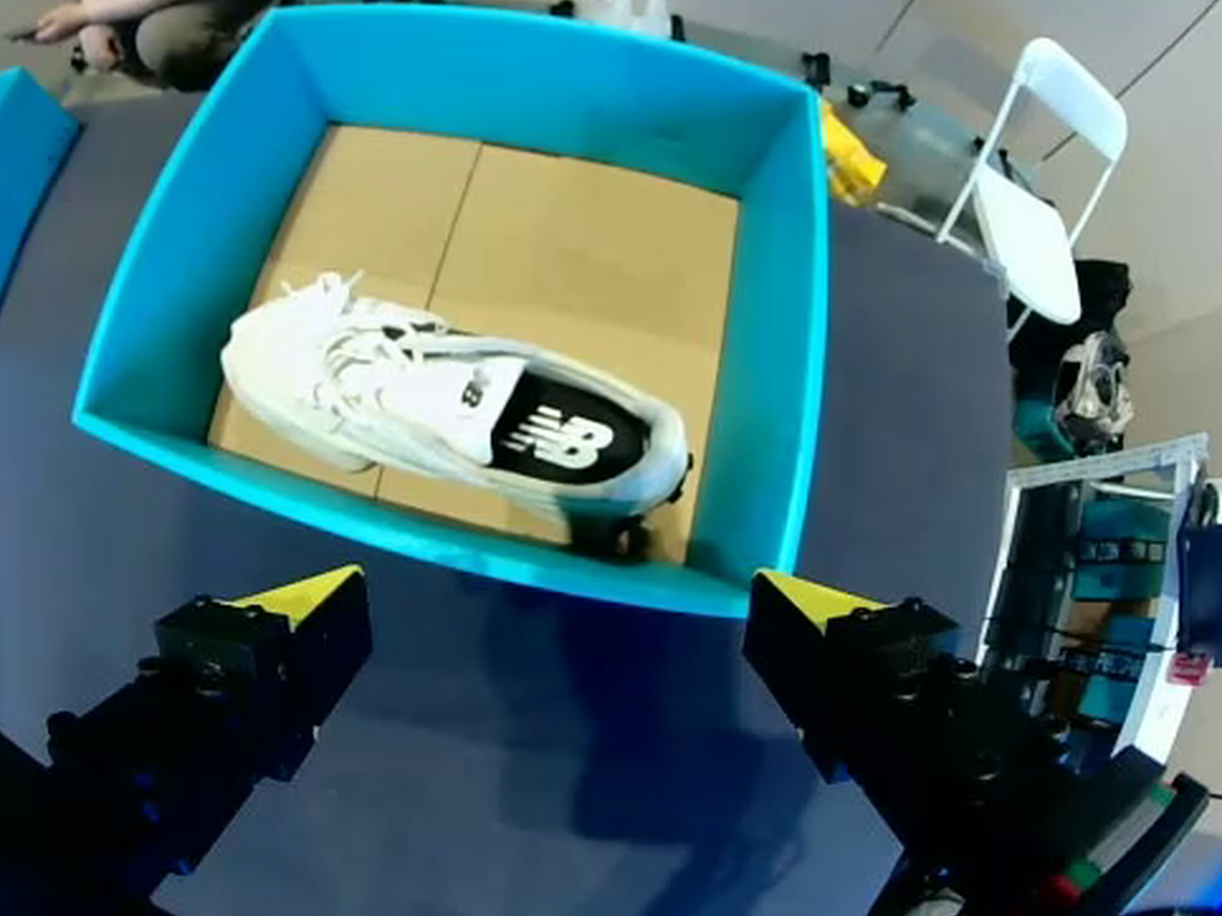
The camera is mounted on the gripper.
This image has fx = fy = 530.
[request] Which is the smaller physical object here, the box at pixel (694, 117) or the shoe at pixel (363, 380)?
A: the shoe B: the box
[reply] A
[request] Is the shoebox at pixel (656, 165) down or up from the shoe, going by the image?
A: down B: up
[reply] B
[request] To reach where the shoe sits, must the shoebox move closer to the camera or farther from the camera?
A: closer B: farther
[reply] A
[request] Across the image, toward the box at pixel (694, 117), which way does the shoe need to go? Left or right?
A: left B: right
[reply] B
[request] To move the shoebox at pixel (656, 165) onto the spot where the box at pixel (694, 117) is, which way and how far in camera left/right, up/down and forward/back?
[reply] Right 0.6 inches; up 0.4 inches; back 2.5 inches.
